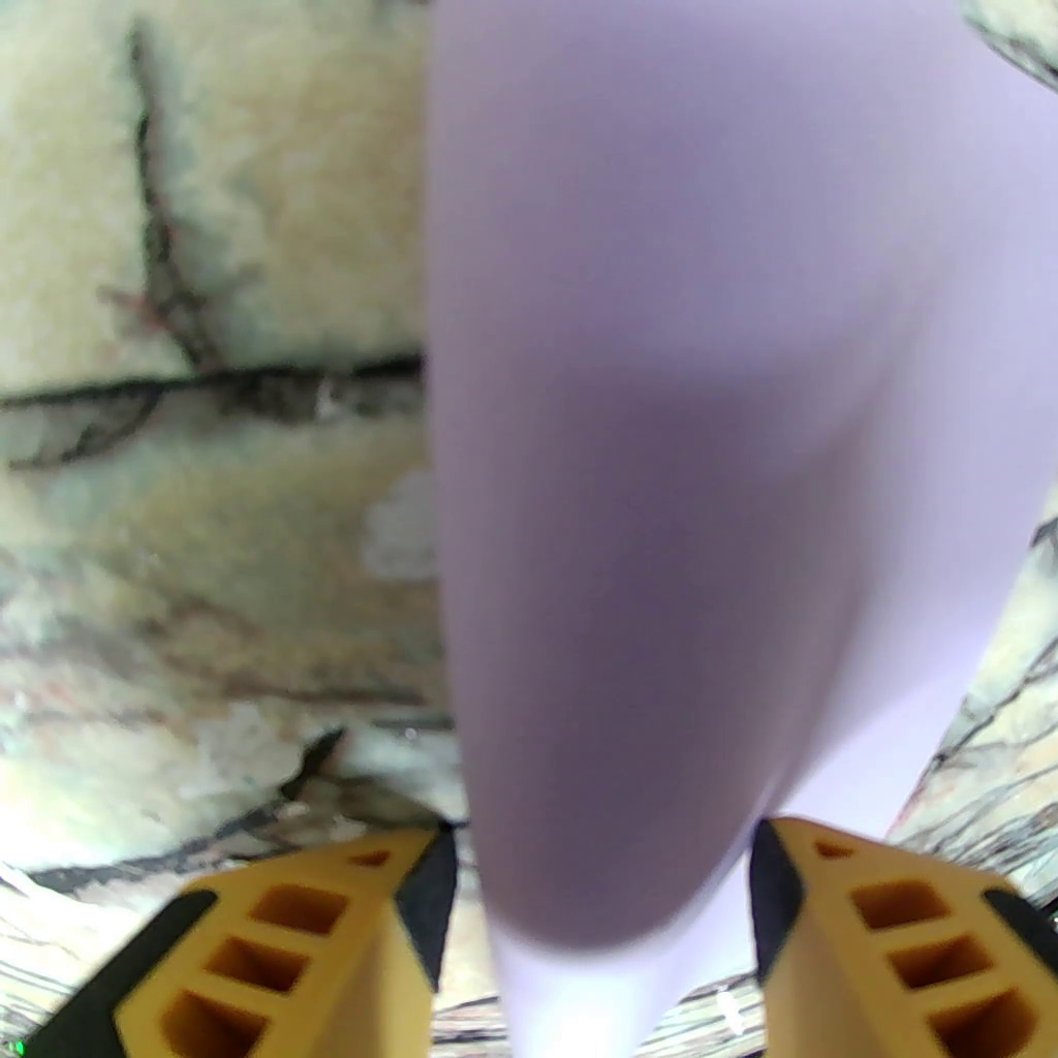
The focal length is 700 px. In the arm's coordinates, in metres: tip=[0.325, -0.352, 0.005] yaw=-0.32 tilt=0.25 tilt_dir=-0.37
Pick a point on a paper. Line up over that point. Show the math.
Paper: at (765, 288)
Where the gripper would land: (562, 826)
Offset right in the picture ≈ 0.018 m
Offset up in the picture ≈ 0.074 m
Picture right, in the arm's axes = (cos(yaw), sin(yaw)) = (cos(-0.32), sin(-0.32)) = (0.949, -0.315)
Picture up, in the arm's axes = (-sin(yaw), cos(yaw)) = (0.315, 0.949)
Move = offset right × picture right + offset up × picture up = 0.018 × (0.949, -0.315) + 0.074 × (0.315, 0.949) = (0.040, 0.065) m
New position = tip + move = (0.325, -0.352) + (0.040, 0.065) = (0.365, -0.287) m
Length of the move = √(0.040² + 0.065²) = 0.076 m
Lined up before moving (within 0.02 m)? 0.076 ≥ 0.02, so no
